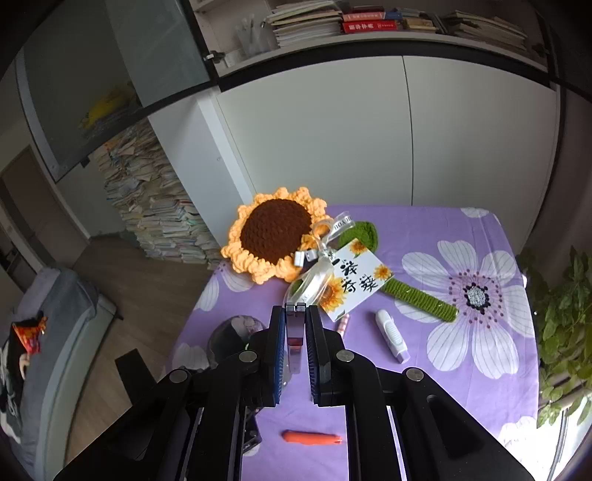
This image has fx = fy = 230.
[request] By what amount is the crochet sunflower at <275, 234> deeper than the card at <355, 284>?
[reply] around 0.058m
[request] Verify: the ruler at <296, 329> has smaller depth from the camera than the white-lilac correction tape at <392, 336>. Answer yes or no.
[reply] yes
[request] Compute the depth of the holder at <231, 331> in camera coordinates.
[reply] around 0.229m
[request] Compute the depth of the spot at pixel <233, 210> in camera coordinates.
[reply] around 0.778m
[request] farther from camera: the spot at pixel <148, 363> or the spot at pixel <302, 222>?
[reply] the spot at pixel <148, 363>
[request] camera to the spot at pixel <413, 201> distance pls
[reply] around 0.627m
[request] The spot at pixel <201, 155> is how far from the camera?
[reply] around 0.628m
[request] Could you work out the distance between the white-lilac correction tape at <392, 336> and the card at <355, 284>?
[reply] around 0.093m
